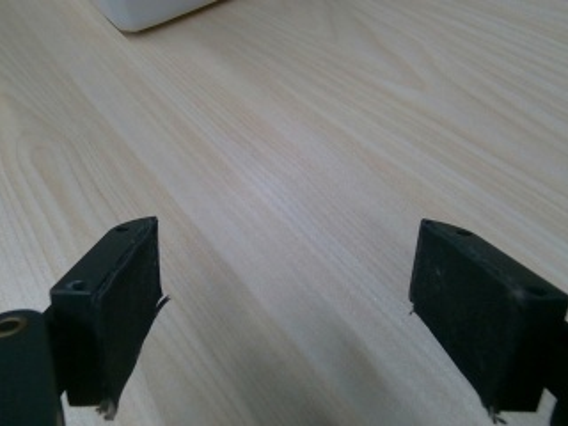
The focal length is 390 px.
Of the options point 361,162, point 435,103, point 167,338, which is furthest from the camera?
point 435,103

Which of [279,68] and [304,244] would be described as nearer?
[304,244]

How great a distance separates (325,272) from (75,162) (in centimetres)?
12.3

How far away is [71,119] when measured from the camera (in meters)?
0.184

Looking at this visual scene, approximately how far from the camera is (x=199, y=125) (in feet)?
0.599

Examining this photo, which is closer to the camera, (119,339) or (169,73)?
(119,339)

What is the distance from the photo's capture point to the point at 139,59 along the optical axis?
0.682 feet

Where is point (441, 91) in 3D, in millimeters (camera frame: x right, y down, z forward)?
(77, -60, 199)

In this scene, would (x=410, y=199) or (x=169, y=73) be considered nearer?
(x=410, y=199)

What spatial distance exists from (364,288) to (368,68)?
12.3 cm

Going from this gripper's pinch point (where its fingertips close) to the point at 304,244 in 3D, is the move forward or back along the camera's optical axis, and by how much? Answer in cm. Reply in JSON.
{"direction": "forward", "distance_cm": 3.9}

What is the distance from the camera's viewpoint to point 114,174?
0.167 meters

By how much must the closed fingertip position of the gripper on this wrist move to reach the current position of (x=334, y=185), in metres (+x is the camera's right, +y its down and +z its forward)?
(0.023, -0.020, 0.054)

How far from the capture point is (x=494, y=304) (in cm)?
7.5

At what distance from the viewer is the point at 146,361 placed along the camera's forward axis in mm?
126

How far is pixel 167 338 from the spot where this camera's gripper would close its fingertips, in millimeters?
55

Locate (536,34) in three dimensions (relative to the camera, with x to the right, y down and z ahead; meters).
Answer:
(0.137, -0.098, 0.224)

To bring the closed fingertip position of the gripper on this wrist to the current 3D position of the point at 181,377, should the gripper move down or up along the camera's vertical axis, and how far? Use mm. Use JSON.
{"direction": "down", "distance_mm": 46}

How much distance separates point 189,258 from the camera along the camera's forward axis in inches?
5.77

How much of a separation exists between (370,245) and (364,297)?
0.021 meters

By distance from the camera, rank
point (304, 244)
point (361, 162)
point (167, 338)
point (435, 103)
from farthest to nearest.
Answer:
point (435, 103) → point (361, 162) → point (304, 244) → point (167, 338)

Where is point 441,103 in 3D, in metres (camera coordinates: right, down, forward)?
(0.076, -0.053, 0.194)

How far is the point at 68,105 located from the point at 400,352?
19.0cm

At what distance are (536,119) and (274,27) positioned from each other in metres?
0.143

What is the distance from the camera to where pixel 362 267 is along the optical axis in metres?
0.147

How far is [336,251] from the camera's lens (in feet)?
0.492

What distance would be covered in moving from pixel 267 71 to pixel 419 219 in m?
0.110
